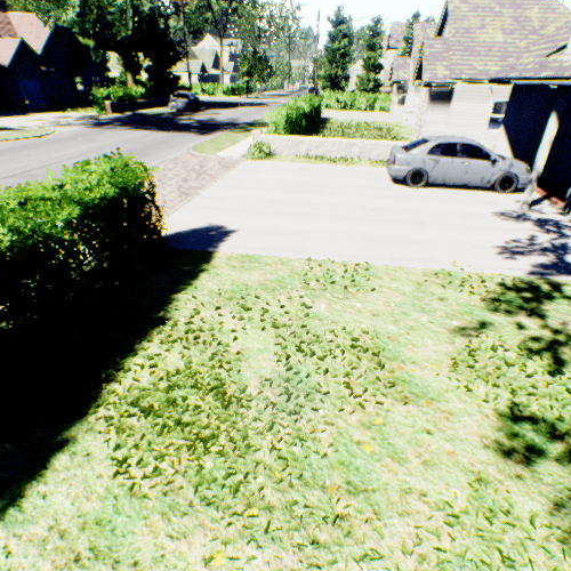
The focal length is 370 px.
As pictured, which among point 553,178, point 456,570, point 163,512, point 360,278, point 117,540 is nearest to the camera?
point 456,570

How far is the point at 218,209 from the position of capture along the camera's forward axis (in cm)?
1055

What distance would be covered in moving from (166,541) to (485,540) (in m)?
2.65

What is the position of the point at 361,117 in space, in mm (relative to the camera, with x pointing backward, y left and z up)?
(-38451, -7901, 17251)

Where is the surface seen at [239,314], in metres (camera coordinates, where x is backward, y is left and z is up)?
(-5.87, 0.73, -0.48)

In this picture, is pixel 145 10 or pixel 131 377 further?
pixel 145 10

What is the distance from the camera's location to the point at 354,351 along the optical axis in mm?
5067

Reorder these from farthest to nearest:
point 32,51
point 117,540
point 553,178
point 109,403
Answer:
point 32,51 → point 553,178 → point 109,403 → point 117,540

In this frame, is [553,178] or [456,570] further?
[553,178]

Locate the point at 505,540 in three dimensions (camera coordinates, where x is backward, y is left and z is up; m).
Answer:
(-2.87, -1.85, -2.15)

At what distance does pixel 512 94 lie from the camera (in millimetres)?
13973

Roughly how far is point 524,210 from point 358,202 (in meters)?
5.07

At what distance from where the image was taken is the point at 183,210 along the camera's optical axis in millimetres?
10400

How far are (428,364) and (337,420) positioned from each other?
1651 millimetres

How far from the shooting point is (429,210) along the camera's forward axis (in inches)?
426

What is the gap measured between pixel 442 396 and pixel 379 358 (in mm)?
952

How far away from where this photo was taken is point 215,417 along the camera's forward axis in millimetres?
4037

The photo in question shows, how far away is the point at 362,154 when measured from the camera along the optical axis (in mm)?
17714

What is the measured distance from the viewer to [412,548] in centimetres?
283

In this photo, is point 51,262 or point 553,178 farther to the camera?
point 553,178

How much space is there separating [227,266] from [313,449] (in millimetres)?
4490

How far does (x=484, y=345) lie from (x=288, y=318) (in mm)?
2957

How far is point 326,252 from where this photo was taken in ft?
26.3
